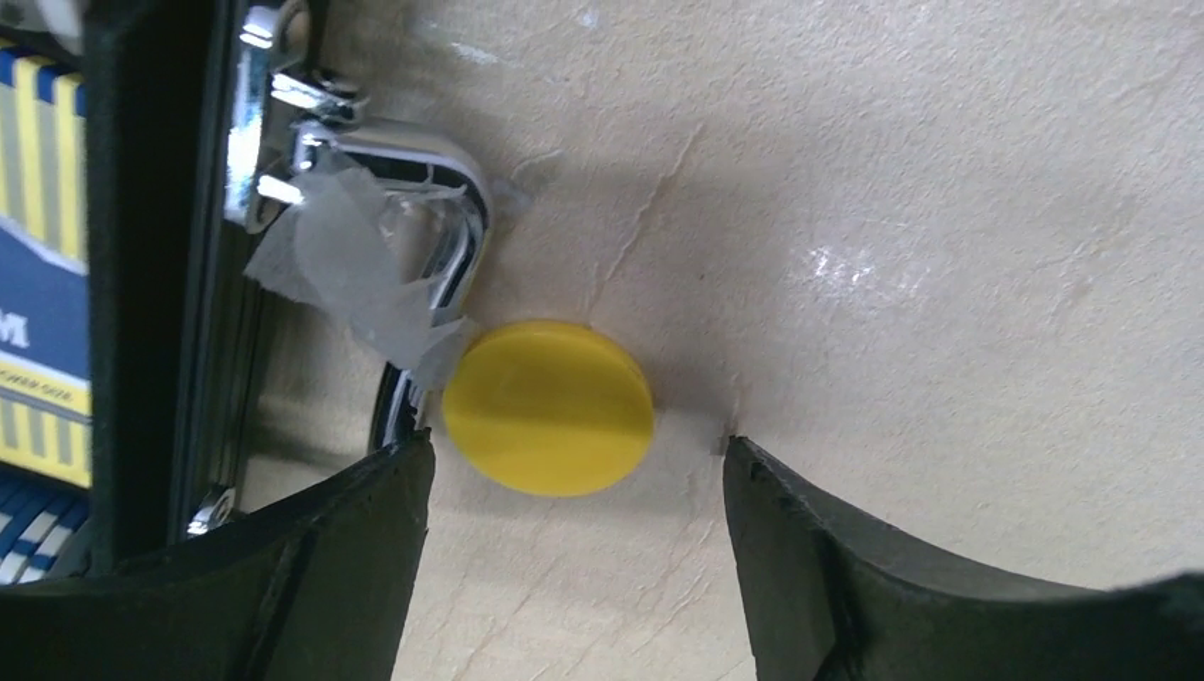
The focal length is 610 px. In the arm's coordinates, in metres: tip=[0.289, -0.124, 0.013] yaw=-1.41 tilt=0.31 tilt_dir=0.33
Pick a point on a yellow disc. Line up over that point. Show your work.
Yellow disc: at (545, 396)
Spot straight below the gripper: (578, 445)
Error right in the picture ≈ -0.007 m
Error up in the picture ≈ 0.015 m
Picture right, in the arm's axes = (cos(yaw), sin(yaw)) = (cos(-1.41), sin(-1.41)) = (0.160, -0.987)
Picture up, in the arm's axes = (-sin(yaw), cos(yaw)) = (0.987, 0.160)
Move = error right × picture right + error up × picture up = -0.007 × (0.160, -0.987) + 0.015 × (0.987, 0.160) = (0.014, 0.009) m
New position = tip + move = (0.289, -0.124) + (0.014, 0.009) = (0.303, -0.115) m
Distance to move = √(0.014² + 0.009²) = 0.017 m
Lined up to begin with (within 0.02 m)? 0.017 < 0.02, so yes
